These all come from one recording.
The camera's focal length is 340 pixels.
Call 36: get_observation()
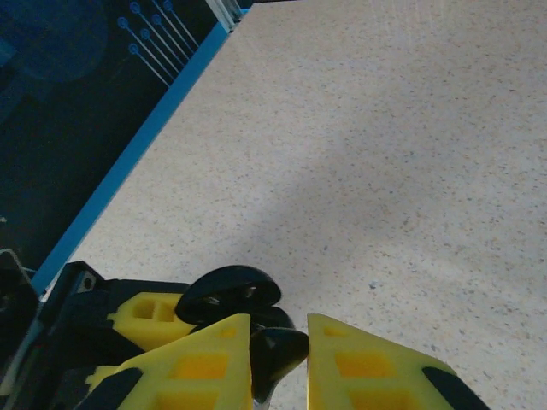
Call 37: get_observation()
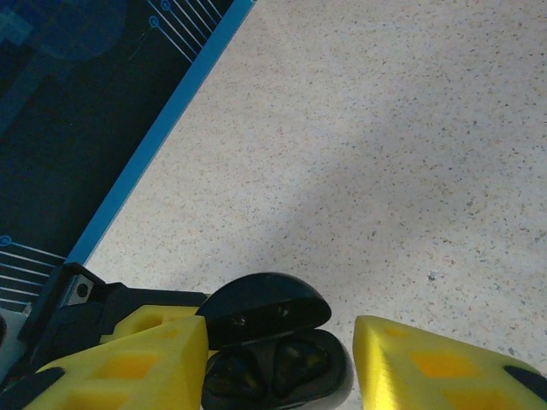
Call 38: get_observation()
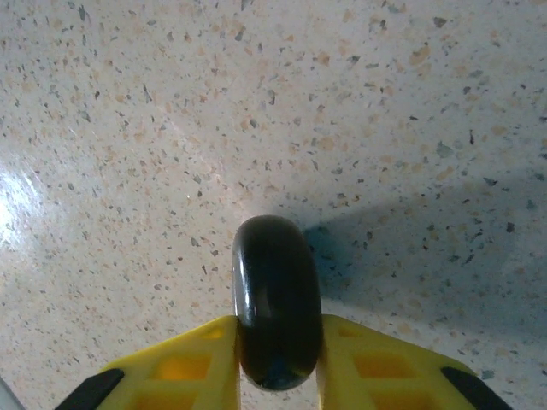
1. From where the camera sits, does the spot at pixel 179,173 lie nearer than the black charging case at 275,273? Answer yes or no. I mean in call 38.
No.
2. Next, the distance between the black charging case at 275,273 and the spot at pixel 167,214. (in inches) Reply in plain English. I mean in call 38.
Somewhere around 2.8 inches.
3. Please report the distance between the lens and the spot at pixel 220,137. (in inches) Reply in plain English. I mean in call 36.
Roughly 20.7 inches from the viewpoint.
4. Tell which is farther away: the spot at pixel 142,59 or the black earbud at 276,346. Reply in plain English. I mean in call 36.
The spot at pixel 142,59 lies farther out.
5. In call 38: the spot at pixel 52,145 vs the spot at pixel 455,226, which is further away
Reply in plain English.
Probably the spot at pixel 52,145.
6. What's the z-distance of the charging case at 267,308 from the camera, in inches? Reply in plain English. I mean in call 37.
Roughly 3.9 inches from the viewpoint.
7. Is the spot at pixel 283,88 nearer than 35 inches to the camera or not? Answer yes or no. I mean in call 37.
Yes.
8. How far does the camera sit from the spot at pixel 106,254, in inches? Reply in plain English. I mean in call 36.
20.3 inches or so.
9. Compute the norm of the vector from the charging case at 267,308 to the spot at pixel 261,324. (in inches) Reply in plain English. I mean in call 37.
approx 0.3 inches
